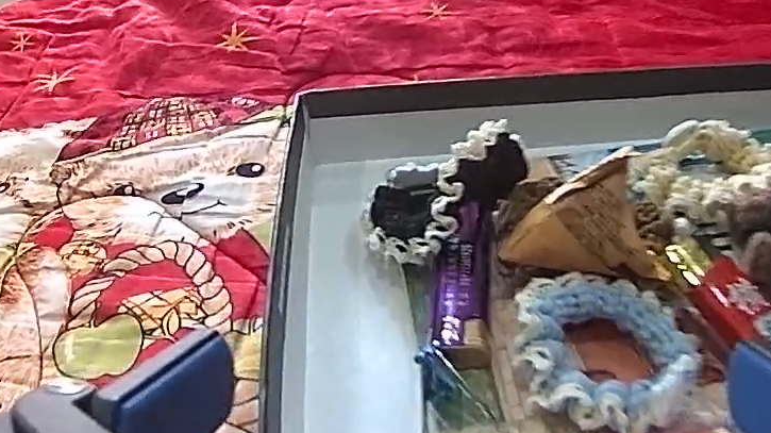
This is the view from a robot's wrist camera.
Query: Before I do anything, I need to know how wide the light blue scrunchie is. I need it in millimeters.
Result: The physical width of the light blue scrunchie comes out to 61 mm.
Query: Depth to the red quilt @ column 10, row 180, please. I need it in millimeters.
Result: Measured from the camera, the red quilt is 367 mm away.
